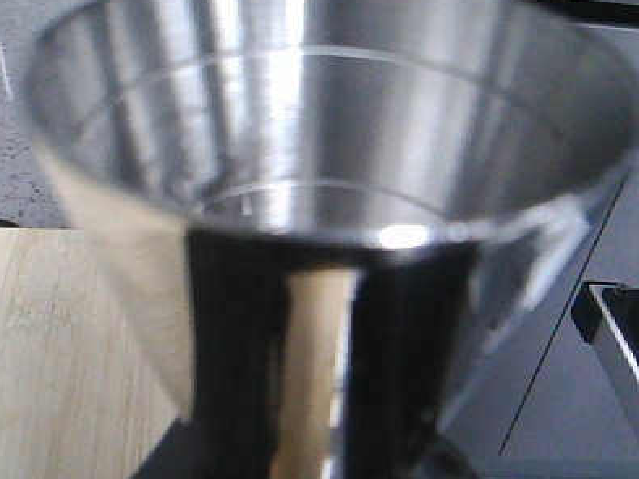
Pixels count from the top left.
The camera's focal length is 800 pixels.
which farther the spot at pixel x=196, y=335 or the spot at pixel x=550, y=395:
spot at pixel x=550, y=395
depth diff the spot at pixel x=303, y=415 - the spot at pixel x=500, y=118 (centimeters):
-4.2
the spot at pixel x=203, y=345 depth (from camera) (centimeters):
6.8
